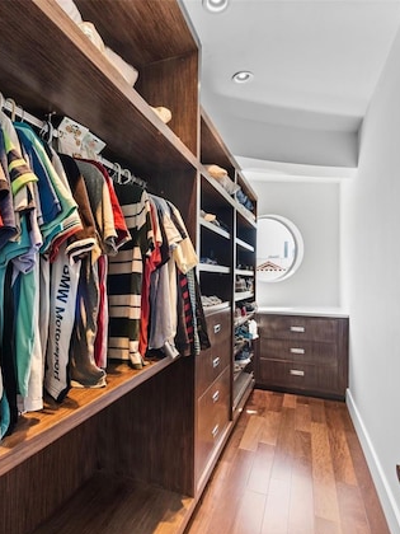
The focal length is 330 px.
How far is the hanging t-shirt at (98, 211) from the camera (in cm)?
91.5
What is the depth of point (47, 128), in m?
1.070
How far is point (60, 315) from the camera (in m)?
0.816
